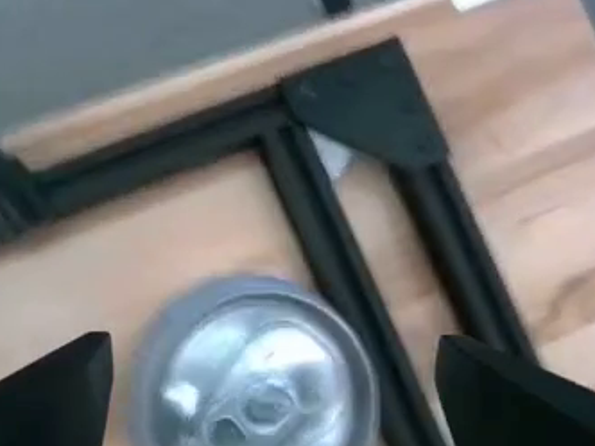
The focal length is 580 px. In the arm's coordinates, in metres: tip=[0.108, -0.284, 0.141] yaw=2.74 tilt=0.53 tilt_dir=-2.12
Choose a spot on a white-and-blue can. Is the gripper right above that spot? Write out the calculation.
White-and-blue can: pixel (253, 403)
Spot straight below the gripper: (221, 356)
Error right in the picture: about -0.001 m
Error up in the picture: about -0.010 m
Picture right, in the arm's axes = (cos(yaw), sin(yaw)) = (cos(2.74), sin(2.74)) = (-0.920, 0.391)
Picture up, in the arm's axes = (-sin(yaw), cos(yaw)) = (-0.391, -0.920)
Move = error right * picture right + error up * picture up = -0.001 * (-0.920, 0.391) + (-0.010) * (-0.391, -0.920) = (0.005, 0.009) m
Goal = tip + move = (0.108, -0.284) + (0.005, 0.009) = (0.113, -0.275) m
Length of the move = sqrt(0.005^2 + 0.009^2) = 0.010 m
Lined up (within 0.02 m)? 0.010 < 0.02, so yes
